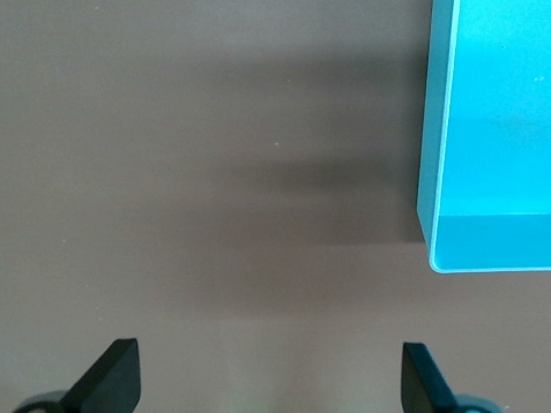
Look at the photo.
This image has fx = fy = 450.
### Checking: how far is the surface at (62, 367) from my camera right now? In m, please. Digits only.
0.636

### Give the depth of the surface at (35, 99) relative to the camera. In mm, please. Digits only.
474

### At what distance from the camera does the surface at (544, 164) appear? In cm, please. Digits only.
46.1

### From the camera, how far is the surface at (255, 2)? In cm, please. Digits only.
41.6

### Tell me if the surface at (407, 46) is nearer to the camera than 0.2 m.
No

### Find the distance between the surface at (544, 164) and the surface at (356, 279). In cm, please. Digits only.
24.8

